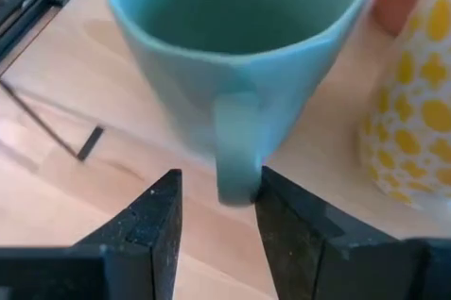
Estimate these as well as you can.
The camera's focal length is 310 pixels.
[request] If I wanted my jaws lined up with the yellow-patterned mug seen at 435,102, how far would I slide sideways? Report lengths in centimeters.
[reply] 6.8 cm to the right
